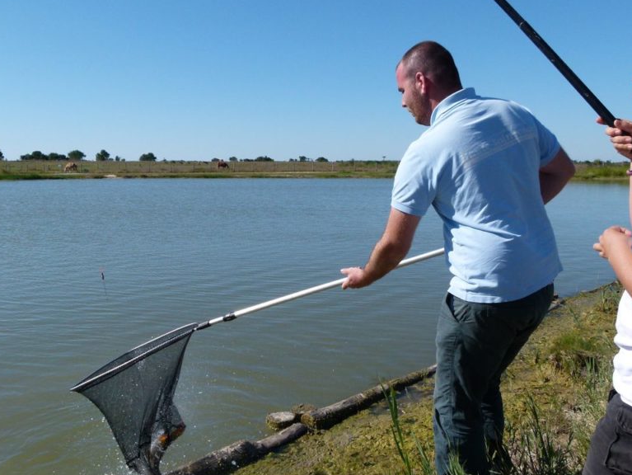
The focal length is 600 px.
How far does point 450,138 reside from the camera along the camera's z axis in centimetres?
259

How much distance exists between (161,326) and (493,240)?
7.00m

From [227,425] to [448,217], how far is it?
3.72 meters

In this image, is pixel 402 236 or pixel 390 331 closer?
pixel 402 236

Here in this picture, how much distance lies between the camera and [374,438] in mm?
4666

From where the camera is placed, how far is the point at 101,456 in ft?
16.8

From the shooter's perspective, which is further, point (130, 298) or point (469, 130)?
point (130, 298)

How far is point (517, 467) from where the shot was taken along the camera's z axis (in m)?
3.08

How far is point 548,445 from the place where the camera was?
311cm

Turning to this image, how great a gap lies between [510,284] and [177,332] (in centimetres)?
237

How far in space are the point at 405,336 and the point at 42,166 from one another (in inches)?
3011

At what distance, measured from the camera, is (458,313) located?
2.66 meters

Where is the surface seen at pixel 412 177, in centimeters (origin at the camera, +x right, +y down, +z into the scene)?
(42, -26, 261)

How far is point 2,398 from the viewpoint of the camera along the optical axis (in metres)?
6.23

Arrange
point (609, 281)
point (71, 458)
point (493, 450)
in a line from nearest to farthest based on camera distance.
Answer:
1. point (493, 450)
2. point (71, 458)
3. point (609, 281)

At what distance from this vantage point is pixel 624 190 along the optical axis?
41.7m

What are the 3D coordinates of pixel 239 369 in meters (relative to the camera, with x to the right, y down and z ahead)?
(-0.87, 1.51, 6.90)

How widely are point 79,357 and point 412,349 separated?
13.5 feet

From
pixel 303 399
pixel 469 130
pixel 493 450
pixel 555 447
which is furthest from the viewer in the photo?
pixel 303 399

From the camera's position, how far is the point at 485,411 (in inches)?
123

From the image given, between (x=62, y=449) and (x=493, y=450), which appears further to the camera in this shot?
(x=62, y=449)

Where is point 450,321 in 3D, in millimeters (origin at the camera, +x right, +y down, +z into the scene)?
(605, 376, 2698)

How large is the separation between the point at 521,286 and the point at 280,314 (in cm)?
665
